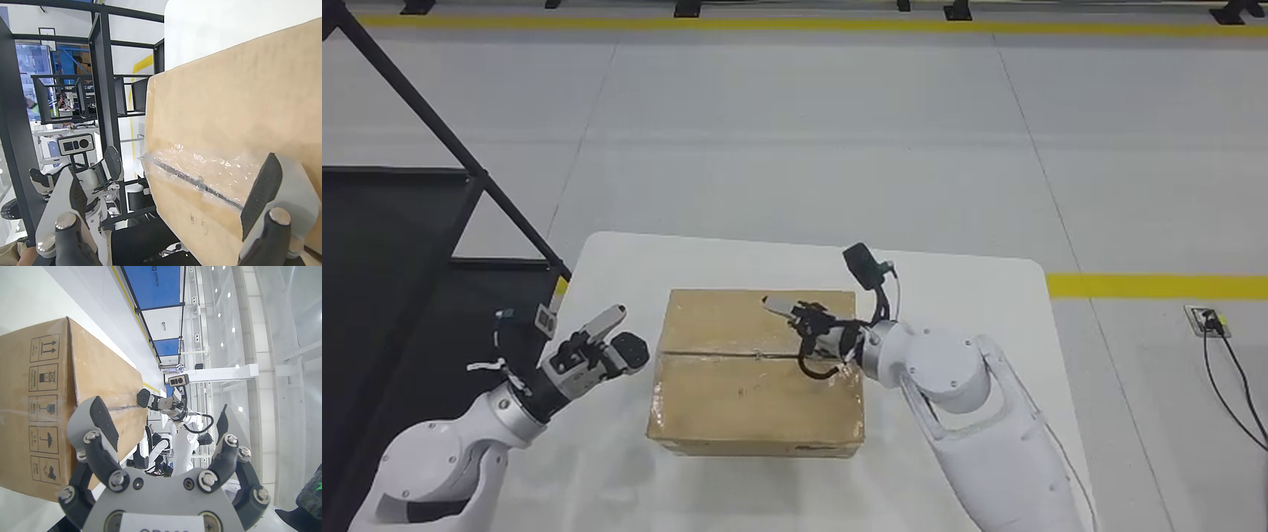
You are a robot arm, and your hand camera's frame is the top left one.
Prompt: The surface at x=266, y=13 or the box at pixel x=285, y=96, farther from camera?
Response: The surface at x=266, y=13, I'd say.

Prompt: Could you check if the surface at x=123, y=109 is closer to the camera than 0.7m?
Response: No

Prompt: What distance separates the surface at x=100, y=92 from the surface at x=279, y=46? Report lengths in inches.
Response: Approximately 36in.

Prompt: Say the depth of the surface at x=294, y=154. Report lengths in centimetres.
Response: I'd say 11cm.

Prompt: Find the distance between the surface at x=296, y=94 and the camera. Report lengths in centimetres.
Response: Looks like 10cm.

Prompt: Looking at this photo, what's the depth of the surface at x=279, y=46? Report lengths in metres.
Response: 0.11m from the camera.

